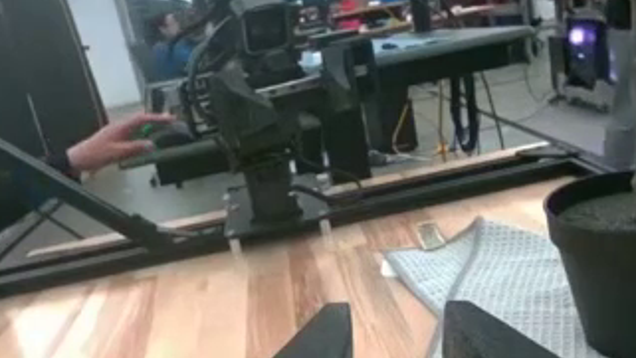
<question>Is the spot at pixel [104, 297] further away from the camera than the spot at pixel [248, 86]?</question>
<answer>Yes</answer>
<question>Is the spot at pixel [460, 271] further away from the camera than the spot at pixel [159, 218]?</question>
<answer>No</answer>
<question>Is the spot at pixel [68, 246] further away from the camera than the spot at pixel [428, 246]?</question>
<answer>Yes</answer>
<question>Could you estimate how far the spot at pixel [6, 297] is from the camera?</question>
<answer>29.5 in</answer>
